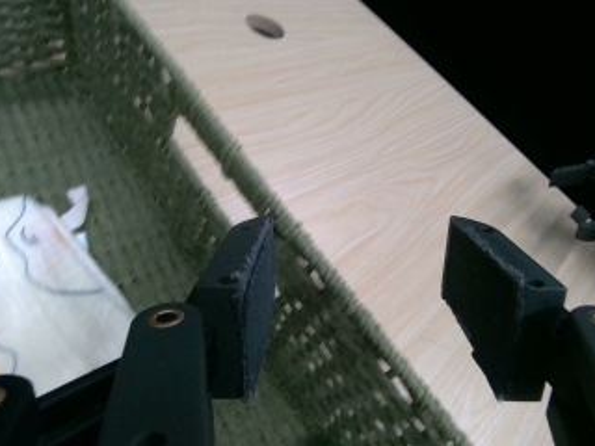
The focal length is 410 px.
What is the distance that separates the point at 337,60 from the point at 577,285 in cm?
39.8

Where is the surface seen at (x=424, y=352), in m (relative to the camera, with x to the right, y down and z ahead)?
(0.100, 0.102, 0.311)

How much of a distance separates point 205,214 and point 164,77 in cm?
7.6

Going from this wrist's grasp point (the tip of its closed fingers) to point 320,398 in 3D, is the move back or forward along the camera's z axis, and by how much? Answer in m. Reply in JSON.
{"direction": "forward", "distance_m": 0.106}

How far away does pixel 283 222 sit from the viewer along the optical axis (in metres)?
0.180

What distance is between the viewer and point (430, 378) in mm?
299

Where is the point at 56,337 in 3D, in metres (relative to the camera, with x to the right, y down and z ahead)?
(-0.122, 0.058, 0.213)

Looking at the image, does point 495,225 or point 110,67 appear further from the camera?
point 495,225

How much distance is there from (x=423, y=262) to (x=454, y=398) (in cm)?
12.0

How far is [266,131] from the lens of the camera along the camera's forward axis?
0.389m

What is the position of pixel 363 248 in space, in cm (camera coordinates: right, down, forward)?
(5.8, 2.2, 35.0)

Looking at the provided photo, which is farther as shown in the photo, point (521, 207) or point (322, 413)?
point (521, 207)

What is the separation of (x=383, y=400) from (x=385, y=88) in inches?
17.48

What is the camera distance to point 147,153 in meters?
0.272

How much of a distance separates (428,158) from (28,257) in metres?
0.399

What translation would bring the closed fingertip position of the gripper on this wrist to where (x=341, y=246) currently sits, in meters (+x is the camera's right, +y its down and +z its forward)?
(0.020, 0.012, 0.229)

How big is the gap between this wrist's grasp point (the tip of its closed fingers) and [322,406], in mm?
142

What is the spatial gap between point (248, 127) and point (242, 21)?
185 millimetres

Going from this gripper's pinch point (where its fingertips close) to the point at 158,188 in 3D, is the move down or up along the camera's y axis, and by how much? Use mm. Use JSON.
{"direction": "up", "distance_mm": 31}

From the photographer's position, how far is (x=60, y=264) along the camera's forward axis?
0.758ft

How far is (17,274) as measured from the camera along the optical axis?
0.220m

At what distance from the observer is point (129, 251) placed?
26.8 centimetres

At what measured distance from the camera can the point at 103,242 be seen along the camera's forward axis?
265 millimetres

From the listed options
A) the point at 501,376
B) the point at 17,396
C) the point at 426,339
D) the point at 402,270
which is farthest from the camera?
the point at 402,270

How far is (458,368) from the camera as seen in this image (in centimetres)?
31.3

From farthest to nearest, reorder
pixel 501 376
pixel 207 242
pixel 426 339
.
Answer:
pixel 426 339
pixel 207 242
pixel 501 376

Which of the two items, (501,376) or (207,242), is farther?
(207,242)
